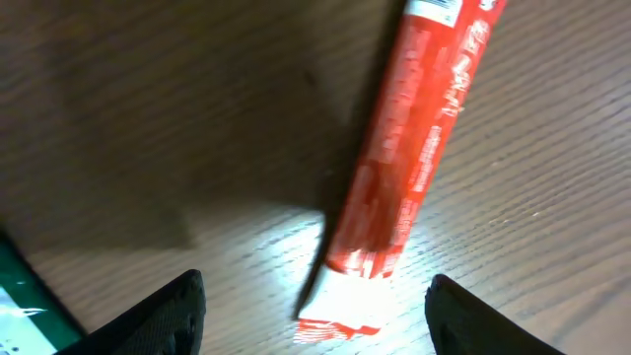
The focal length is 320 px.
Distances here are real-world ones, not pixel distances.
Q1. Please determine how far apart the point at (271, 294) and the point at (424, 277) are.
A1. The point at (271, 294) and the point at (424, 277) are 6.2cm apart.

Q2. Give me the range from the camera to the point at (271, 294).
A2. The camera depth at the point at (271, 294) is 12.0cm.

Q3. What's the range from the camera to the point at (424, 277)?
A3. The point at (424, 277) lies at roughly 13.0cm from the camera.

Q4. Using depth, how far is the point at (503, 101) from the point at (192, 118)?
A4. The actual distance between the point at (503, 101) and the point at (192, 118) is close to 10.6cm.

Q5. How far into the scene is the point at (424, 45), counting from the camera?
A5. Seen from the camera, the point at (424, 45) lies at a depth of 9.3cm.

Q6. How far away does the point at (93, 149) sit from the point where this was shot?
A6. Measured from the camera, the point at (93, 149) is 9.5cm away.

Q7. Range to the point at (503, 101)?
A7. The point at (503, 101) sits 11.3cm from the camera.

